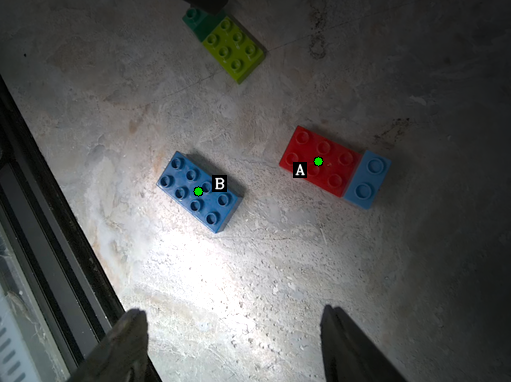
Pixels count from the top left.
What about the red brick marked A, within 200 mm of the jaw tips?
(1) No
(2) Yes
(2) Yes
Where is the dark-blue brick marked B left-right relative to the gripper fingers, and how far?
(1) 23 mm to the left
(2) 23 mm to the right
(1) 23 mm to the left
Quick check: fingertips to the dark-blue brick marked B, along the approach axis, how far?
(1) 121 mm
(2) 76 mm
(1) 121 mm
